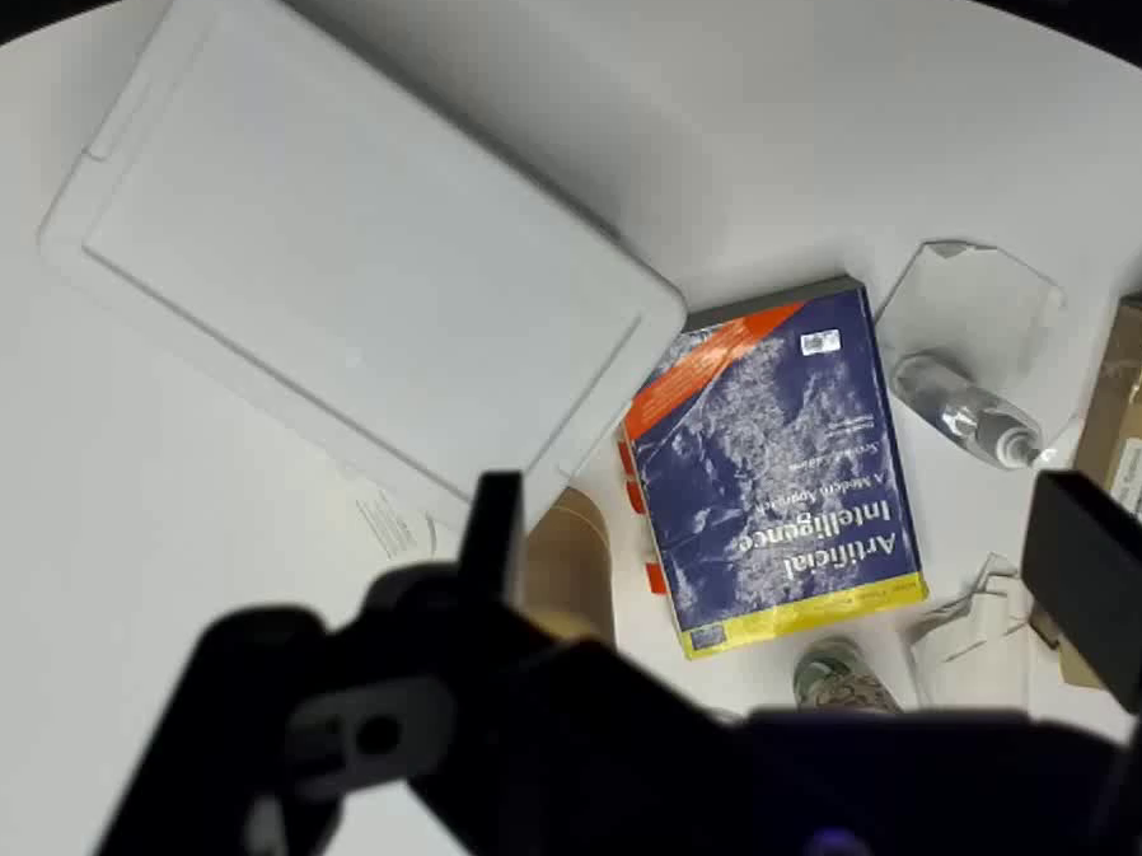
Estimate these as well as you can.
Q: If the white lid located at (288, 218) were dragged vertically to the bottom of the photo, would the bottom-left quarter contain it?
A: yes
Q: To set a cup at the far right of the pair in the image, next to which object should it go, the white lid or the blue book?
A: the blue book
